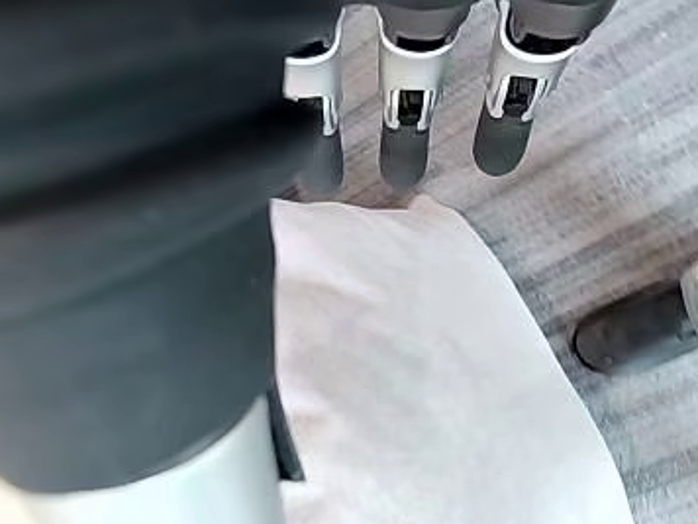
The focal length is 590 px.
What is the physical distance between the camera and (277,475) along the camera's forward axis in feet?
0.27

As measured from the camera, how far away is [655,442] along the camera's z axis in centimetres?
53.4

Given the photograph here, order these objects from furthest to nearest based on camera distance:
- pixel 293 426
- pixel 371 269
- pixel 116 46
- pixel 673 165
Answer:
pixel 673 165
pixel 371 269
pixel 293 426
pixel 116 46

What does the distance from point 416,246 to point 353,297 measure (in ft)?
0.35

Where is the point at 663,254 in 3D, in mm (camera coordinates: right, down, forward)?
(285, -7, 532)

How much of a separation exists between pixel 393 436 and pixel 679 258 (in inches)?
13.42

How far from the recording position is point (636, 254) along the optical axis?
542 mm

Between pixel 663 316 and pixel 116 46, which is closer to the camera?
pixel 116 46

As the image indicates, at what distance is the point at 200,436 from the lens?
0.07 m

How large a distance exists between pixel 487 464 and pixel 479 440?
0.01 m

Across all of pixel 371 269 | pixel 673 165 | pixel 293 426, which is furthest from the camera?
pixel 673 165

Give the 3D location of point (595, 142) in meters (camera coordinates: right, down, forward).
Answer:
(0.236, -0.115, 0.559)

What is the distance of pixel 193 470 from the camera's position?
67mm

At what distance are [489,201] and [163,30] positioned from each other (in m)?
0.58

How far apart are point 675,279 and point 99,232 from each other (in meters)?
0.57

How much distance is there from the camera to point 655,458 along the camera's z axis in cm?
53.4

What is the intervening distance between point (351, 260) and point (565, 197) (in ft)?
0.86

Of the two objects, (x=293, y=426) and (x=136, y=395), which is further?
(x=293, y=426)

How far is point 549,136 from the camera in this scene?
0.58m

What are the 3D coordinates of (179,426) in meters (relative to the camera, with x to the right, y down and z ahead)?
(-0.018, 0.017, 0.064)

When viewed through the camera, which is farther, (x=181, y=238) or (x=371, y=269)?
(x=371, y=269)

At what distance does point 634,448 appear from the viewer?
0.54 meters

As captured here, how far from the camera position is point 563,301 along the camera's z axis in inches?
22.30
